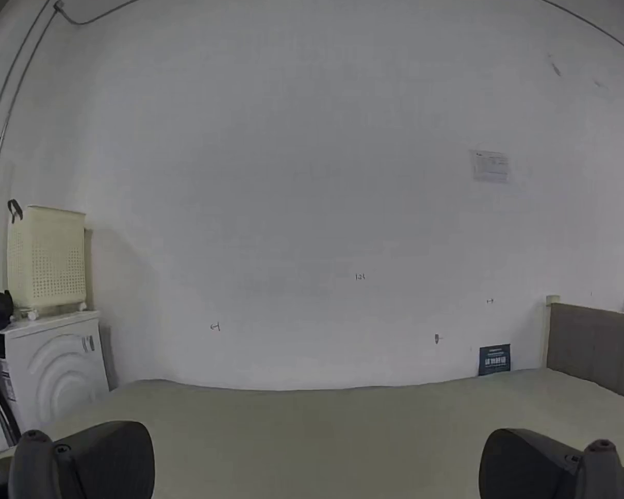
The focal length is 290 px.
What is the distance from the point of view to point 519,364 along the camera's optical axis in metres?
1.111

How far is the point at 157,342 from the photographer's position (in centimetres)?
121.4

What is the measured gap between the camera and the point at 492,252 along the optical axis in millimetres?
1175

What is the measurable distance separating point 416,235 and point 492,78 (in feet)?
3.471

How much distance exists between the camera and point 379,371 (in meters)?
1.147

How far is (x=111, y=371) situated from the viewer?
1.215 metres

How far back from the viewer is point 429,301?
117.0 cm

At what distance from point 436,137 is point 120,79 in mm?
1778

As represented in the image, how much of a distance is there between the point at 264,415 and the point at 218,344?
439mm

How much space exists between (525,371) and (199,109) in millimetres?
1971

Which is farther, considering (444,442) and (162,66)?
(162,66)

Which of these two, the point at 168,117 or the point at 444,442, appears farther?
the point at 168,117

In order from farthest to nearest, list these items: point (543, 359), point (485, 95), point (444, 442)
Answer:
point (485, 95)
point (543, 359)
point (444, 442)

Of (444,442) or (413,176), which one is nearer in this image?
(444,442)

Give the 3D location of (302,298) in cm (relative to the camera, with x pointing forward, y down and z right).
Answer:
(119.5, 20.3, -4.0)

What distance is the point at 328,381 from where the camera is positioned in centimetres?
115.2

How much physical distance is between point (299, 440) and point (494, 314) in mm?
1019

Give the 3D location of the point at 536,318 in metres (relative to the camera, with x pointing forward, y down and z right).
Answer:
(1.130, 0.303, 1.105)

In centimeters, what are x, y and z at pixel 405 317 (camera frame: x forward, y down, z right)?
(116.8, 28.2, 39.4)

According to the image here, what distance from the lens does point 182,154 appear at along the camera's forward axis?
4.190 ft

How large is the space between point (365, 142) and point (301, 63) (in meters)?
0.543

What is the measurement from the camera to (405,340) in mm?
1158

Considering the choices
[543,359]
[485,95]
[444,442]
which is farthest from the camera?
[485,95]
